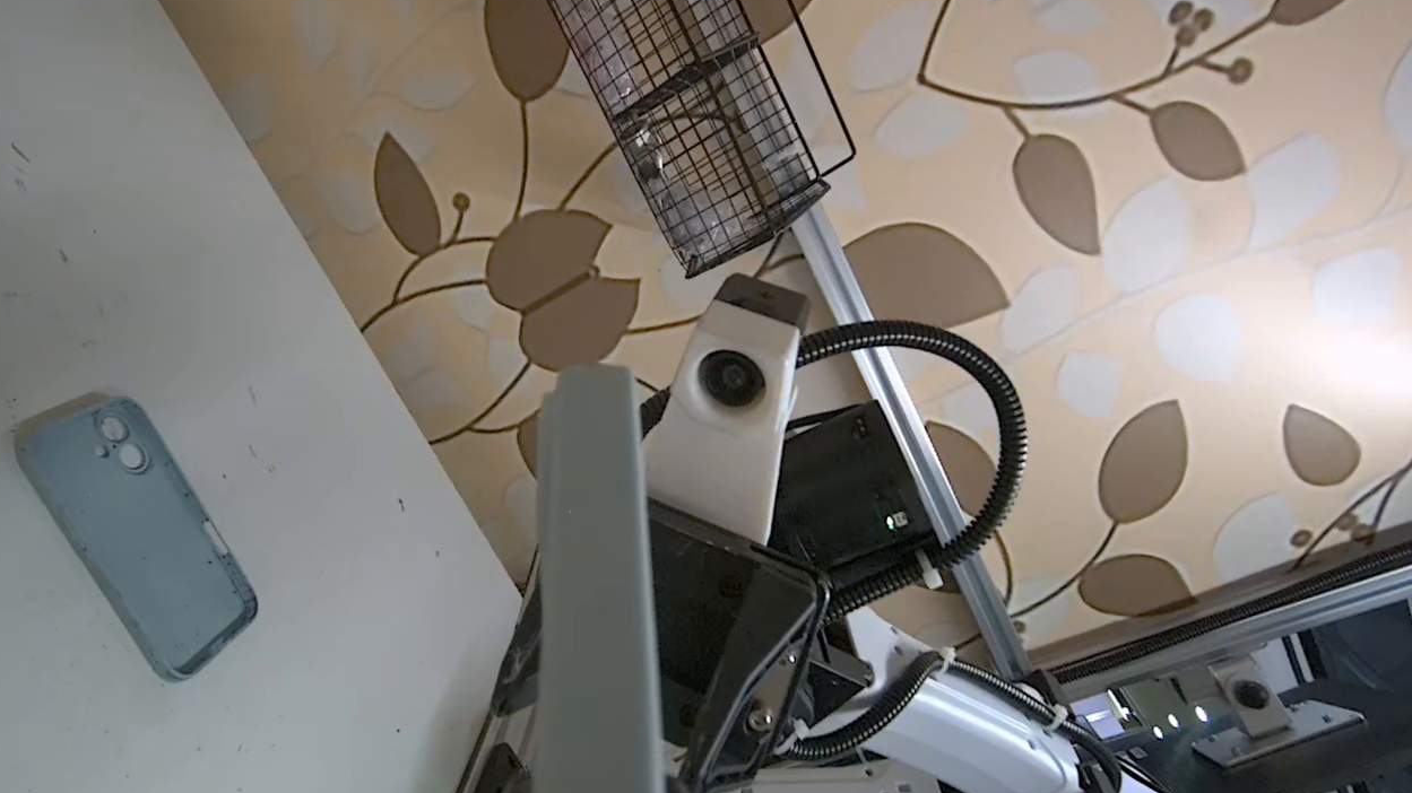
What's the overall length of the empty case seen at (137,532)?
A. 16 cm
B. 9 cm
A.
